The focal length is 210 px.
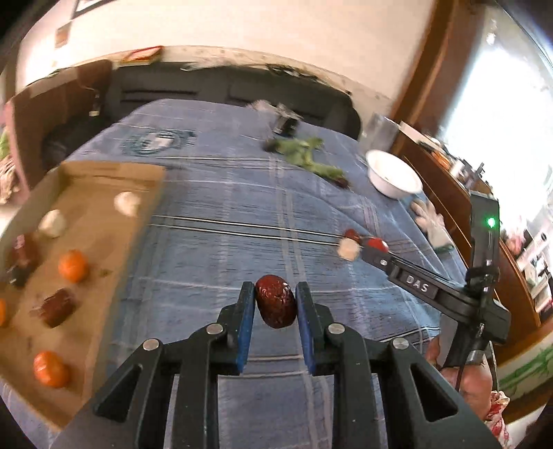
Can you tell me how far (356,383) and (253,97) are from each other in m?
1.370

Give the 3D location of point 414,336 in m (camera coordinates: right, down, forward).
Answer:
(0.166, 0.125, 0.192)

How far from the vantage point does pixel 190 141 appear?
0.366m

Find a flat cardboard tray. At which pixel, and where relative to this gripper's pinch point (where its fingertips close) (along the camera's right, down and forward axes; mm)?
(103,214), offset (-211, -57, 68)

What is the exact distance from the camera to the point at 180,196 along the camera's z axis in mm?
262

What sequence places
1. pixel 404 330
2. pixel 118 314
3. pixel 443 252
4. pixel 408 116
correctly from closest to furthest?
pixel 118 314
pixel 404 330
pixel 443 252
pixel 408 116

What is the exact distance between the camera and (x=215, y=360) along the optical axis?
0.066 metres

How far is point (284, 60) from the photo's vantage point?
111.0 centimetres

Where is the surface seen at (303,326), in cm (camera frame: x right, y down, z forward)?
(1.3, 4.2, 8.9)

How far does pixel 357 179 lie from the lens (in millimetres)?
437

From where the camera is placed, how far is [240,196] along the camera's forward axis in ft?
0.943

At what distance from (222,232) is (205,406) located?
0.210 metres

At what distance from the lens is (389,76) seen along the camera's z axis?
1.128m

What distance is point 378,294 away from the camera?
23.6cm

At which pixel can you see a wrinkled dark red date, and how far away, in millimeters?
(276, 305), 104 millimeters

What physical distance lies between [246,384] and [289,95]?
1384 millimetres

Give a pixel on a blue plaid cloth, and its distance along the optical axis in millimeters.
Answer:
(221,241), 232 millimeters

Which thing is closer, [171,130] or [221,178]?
[221,178]

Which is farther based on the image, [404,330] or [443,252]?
[443,252]

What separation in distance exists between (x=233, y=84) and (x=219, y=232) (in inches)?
48.11
